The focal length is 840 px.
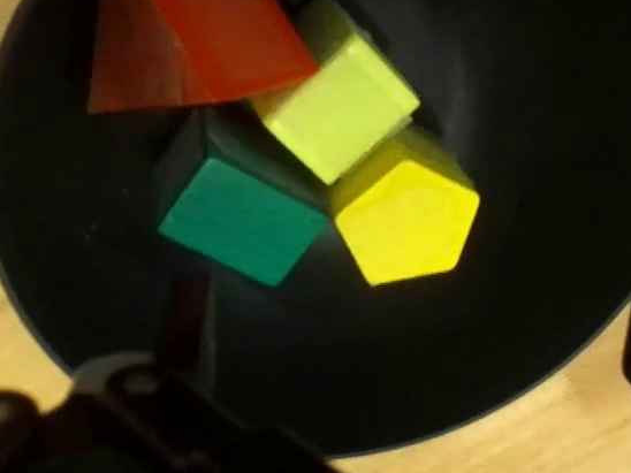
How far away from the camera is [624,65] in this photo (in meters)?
0.217

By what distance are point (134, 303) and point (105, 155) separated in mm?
43

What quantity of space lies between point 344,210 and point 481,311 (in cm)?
6.1

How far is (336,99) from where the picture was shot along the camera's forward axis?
22.0cm

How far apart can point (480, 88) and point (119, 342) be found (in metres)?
0.129

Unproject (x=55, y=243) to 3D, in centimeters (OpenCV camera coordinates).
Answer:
(-6.7, 0.2, 21.6)

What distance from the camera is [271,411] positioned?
24.7cm

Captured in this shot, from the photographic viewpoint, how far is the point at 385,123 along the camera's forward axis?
0.744ft

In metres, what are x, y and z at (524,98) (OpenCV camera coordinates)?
(0.061, -0.040, 0.250)

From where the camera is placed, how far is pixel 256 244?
23.2 cm

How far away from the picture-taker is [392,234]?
234mm

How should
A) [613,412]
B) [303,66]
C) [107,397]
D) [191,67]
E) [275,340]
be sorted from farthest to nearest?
[613,412], [275,340], [303,66], [191,67], [107,397]

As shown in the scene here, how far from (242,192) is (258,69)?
34 millimetres

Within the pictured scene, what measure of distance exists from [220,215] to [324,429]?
7.2cm

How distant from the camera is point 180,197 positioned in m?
0.218

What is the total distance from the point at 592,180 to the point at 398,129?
5.7cm

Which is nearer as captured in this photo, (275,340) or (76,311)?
(76,311)

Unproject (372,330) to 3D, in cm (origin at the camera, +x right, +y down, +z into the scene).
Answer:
(1.8, 3.0, 26.9)

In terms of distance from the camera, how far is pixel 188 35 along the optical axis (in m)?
0.193

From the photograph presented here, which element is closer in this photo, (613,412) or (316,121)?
(316,121)

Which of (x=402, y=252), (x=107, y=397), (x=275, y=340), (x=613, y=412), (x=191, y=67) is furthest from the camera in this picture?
(x=613, y=412)

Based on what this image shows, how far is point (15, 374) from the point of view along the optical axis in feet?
0.954

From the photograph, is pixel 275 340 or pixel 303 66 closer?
pixel 303 66
